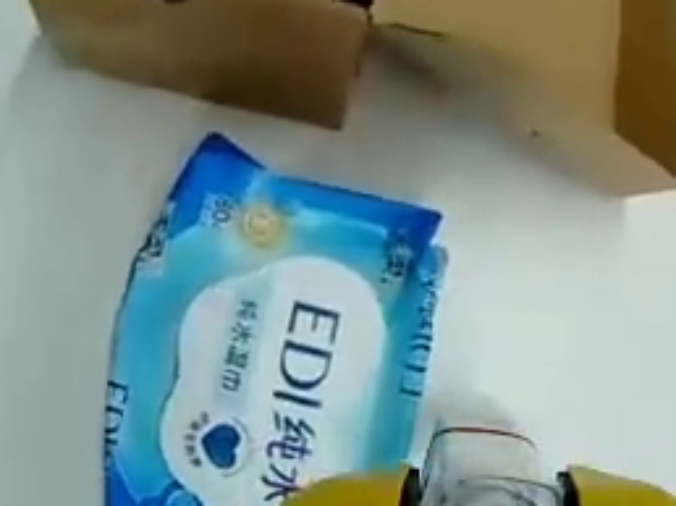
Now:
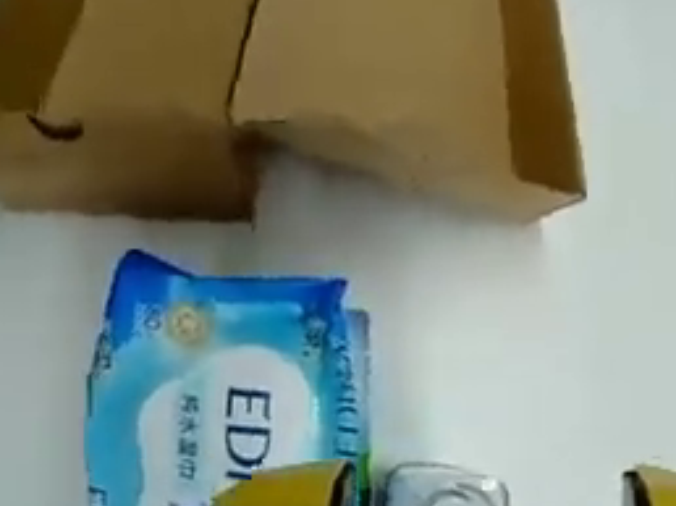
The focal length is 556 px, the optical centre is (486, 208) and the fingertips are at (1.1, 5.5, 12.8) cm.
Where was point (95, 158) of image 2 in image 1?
[188, 30]
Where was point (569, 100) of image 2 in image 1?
out of view
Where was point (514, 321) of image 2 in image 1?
[587, 291]
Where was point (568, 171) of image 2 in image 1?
out of view
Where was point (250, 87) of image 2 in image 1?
out of view
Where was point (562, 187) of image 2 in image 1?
[669, 167]
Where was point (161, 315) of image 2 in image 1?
[232, 209]
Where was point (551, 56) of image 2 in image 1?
[674, 35]
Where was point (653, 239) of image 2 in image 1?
out of view
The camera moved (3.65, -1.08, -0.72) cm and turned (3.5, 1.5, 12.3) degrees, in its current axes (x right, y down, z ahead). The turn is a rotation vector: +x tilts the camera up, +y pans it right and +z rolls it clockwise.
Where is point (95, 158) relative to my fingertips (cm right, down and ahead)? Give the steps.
In image 1: (188, 30)
Lens distortion: too large to triangulate
Estimated depth ≈ 18.9 cm
Right of the camera ≈ -16.2 cm
Down from the camera ≈ -2.1 cm
Offset = (right, down, depth) − fingertips = (-16.2, -2.1, 18.9) − (1.1, 5.5, 12.8) = (-17.3, -7.6, 6.1) cm
Between the fingers? no
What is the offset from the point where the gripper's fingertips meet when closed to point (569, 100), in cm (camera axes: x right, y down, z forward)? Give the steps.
In image 1: out of view, so can't triangulate
Estimated depth ≈ 27.9 cm
Right of the camera ≈ 4.3 cm
Down from the camera ≈ -5.5 cm
Offset = (right, down, depth) − fingertips = (4.3, -5.5, 27.9) − (1.1, 5.5, 12.8) = (3.2, -11.0, 15.1) cm
Between the fingers? no
